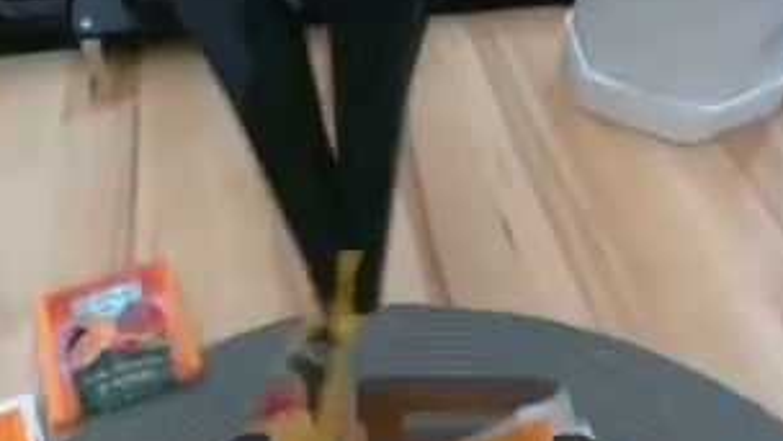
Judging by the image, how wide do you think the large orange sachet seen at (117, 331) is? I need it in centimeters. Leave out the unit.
6.5
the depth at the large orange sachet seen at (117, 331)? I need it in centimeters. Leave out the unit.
37.1
